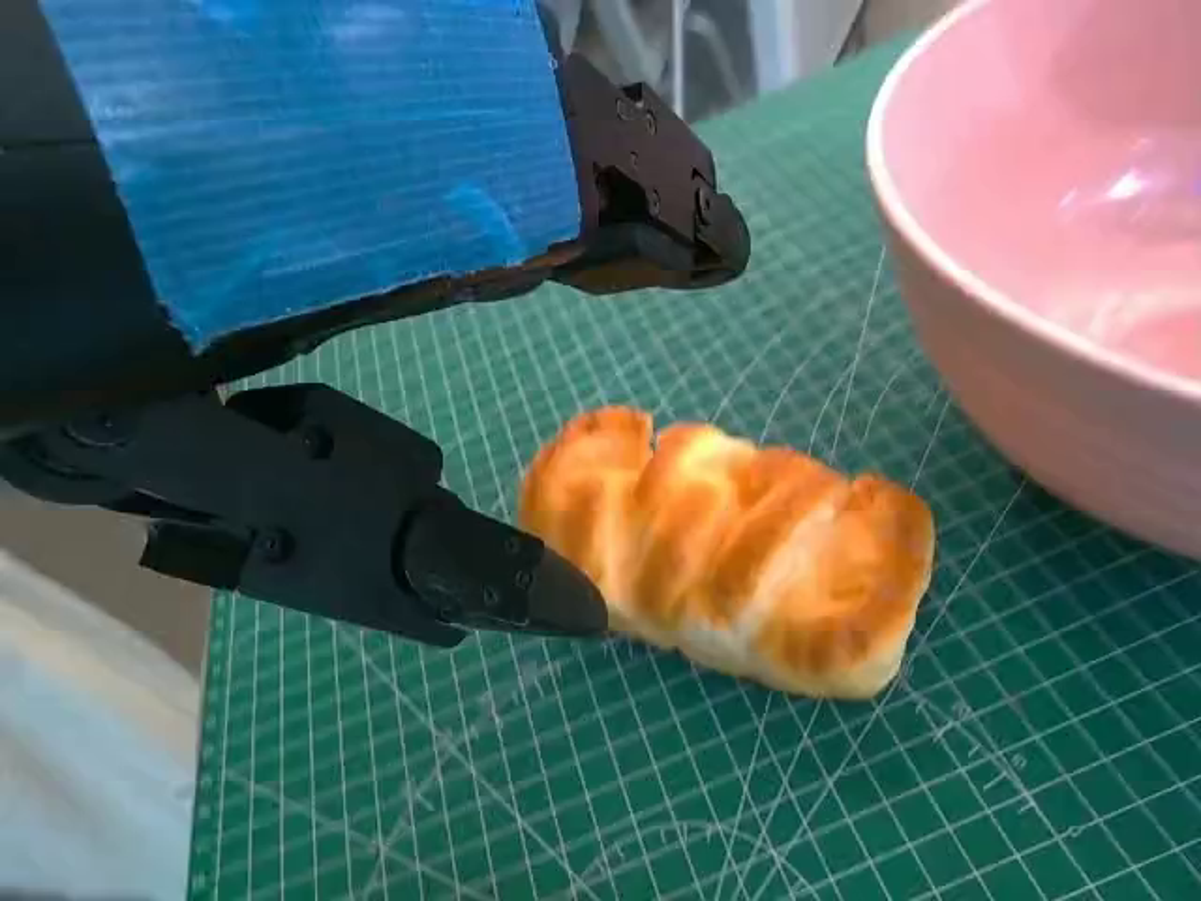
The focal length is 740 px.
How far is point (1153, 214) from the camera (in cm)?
23.9
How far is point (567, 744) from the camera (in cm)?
20.4
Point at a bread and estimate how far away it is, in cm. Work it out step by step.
Position in the image: (732, 552)
Edge pixels: (522, 489), (917, 609)
Apparent span = √((917 − 522)² + (609 − 489)²) = 413 px
True span ≈ 10.6 cm
Distance from the camera = focal length × true span / apparent span = 740 × 10.6 / 413 = 19.0 cm
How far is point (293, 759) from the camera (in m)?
0.223
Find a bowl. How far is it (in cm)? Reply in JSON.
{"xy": [1036, 122], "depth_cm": 22.4}
